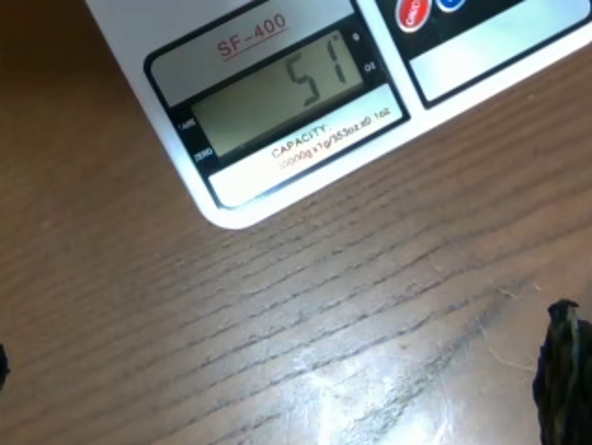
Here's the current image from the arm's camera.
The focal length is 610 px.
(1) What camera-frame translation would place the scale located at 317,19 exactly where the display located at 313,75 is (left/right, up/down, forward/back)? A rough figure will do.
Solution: 1 millimetre left; 17 millimetres down; 2 millimetres forward
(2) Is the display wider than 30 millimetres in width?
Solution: no
